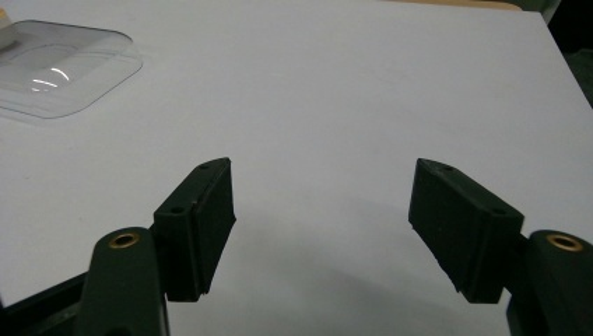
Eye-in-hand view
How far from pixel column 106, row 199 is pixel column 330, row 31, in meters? 0.236 m.
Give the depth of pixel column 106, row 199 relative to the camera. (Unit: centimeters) 15.7 cm.
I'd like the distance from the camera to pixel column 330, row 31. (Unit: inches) 11.4 in.
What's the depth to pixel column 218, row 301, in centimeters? 12.0 cm.
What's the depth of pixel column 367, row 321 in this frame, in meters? 0.114 m.
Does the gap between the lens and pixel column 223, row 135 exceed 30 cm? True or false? False.
